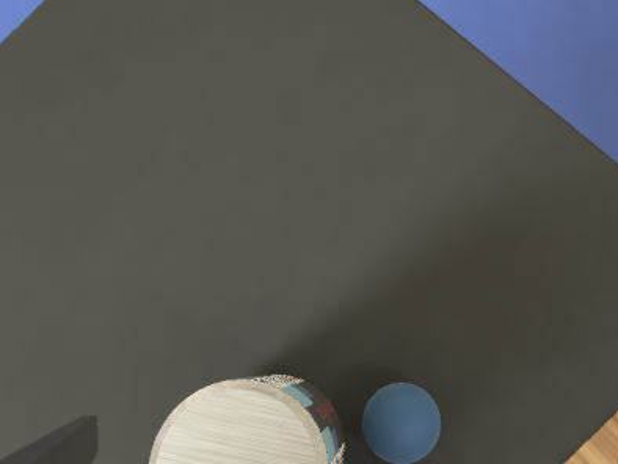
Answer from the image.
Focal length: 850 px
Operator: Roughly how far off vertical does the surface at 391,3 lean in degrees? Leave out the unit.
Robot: 90
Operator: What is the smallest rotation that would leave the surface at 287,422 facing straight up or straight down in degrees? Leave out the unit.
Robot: 1
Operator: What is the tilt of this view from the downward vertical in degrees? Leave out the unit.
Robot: 10
